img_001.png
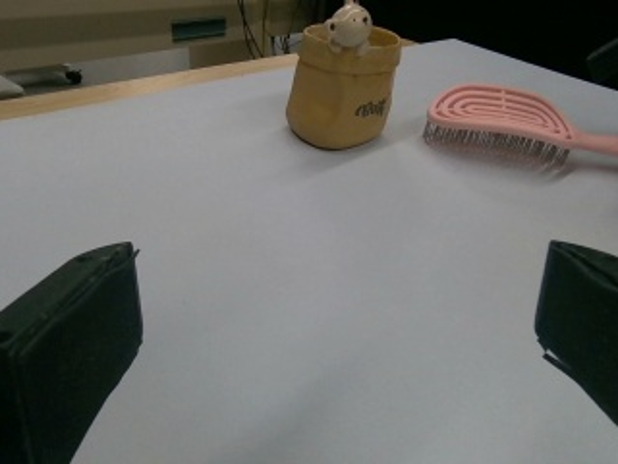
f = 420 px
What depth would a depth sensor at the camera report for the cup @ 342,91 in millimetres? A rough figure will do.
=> Roughly 301mm.
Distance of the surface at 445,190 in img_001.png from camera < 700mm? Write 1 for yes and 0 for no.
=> 1
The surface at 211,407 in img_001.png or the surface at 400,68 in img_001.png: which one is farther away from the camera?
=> The surface at 400,68 in img_001.png.
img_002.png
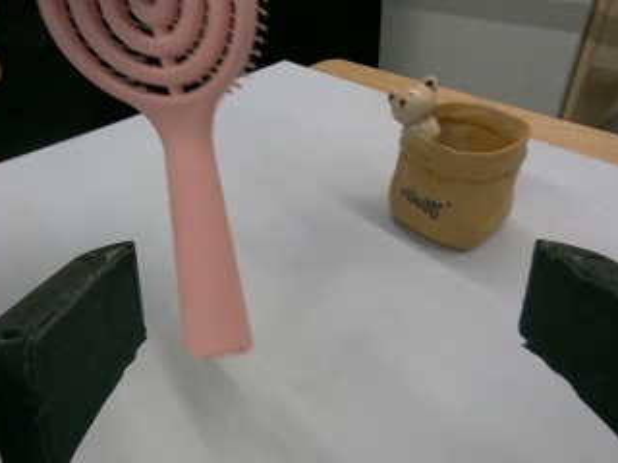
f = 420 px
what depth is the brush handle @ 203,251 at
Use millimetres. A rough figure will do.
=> Roughly 166mm.
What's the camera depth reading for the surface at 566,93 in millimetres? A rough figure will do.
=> Roughly 1297mm.
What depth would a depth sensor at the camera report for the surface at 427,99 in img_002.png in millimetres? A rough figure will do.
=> Roughly 260mm.
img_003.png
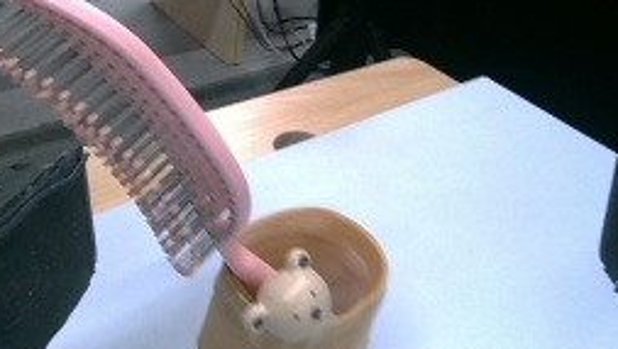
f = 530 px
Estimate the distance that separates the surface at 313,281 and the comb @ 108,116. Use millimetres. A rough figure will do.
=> Roughly 97mm.
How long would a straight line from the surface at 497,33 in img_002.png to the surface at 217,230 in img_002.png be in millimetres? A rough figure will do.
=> Roughly 1433mm.
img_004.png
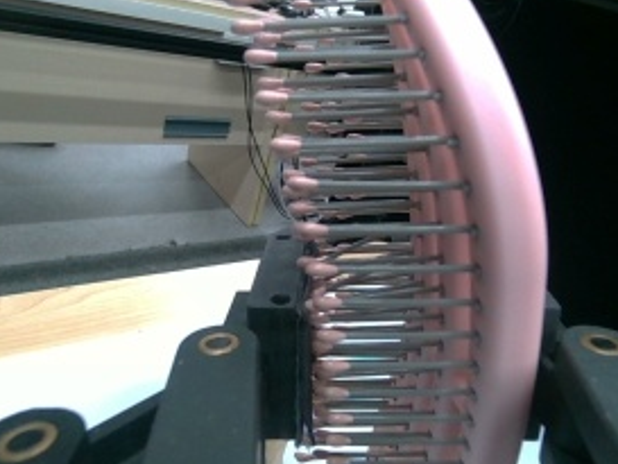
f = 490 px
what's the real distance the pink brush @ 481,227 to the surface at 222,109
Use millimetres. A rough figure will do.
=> Roughly 1538mm.
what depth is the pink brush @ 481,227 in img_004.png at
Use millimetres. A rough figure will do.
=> Roughly 71mm.
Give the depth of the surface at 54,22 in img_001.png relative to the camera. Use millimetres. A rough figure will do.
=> Roughly 1167mm.
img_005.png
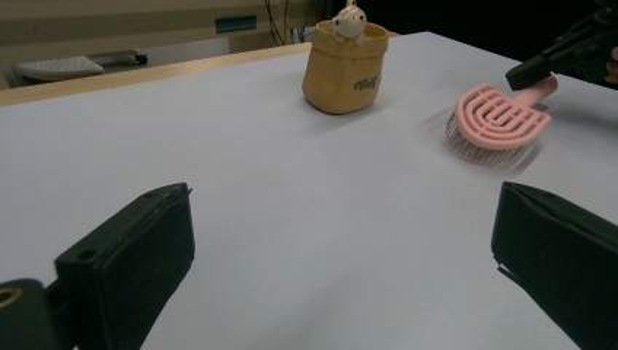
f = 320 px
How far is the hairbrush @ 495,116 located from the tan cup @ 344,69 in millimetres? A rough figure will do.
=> Roughly 148mm.
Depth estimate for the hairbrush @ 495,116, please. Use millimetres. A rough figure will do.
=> Roughly 296mm.
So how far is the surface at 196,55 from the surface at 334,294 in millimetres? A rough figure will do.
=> Roughly 2202mm.
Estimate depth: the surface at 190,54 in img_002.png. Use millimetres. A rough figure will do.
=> Roughly 152mm.
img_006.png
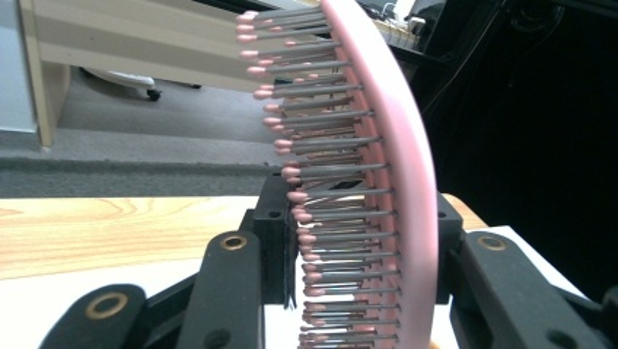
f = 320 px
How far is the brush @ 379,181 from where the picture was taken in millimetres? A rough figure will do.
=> Roughly 77mm.
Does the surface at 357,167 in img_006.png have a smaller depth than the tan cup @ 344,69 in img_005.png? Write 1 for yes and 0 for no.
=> 1
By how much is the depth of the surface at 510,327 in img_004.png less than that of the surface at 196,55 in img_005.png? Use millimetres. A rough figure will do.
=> 1986mm.
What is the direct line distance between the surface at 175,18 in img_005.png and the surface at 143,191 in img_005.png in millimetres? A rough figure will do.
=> Roughly 1341mm.
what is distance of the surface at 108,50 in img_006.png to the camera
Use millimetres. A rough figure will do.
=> Roughly 1041mm.
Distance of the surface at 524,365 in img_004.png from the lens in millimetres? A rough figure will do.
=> Roughly 72mm.
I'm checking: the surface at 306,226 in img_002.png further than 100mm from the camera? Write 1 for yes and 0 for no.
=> 1
